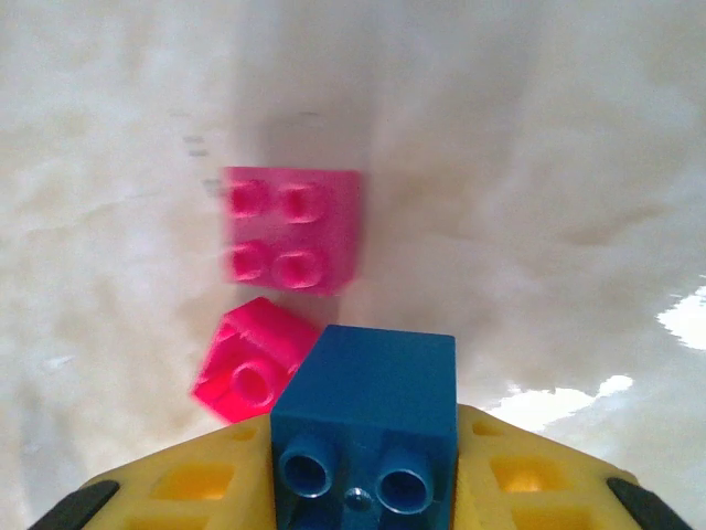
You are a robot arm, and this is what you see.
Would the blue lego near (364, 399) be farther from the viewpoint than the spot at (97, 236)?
No.
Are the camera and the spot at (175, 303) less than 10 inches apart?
Yes.
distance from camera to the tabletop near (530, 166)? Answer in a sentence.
Measured from the camera, the tabletop near (530, 166) is 4.2 inches away.
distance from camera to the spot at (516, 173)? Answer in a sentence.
The depth of the spot at (516, 173) is 4.2 inches.
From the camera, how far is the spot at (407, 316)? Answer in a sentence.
The photo places the spot at (407, 316) at a depth of 4.9 inches.
